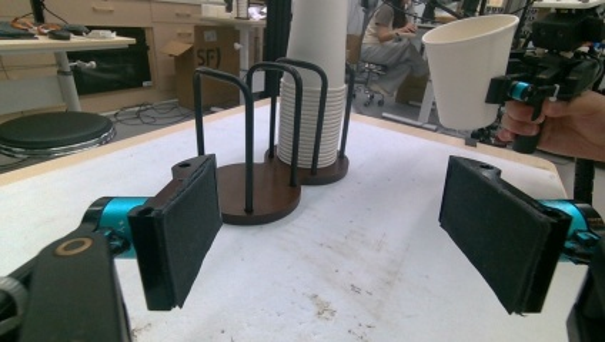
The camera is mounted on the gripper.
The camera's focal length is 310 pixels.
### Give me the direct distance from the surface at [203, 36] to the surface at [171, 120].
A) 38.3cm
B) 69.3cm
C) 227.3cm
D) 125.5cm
B

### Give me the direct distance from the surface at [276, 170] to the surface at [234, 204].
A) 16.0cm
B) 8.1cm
B

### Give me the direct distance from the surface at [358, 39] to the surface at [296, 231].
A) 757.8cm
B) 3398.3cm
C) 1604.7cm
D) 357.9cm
D

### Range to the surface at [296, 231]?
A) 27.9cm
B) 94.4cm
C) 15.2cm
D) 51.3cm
A

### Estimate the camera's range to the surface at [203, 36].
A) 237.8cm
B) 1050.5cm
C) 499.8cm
A

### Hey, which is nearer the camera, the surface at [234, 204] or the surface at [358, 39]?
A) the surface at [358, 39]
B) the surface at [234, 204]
B

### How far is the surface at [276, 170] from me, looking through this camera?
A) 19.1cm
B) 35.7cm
B

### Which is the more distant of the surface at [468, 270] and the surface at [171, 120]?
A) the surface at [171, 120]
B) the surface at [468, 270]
A

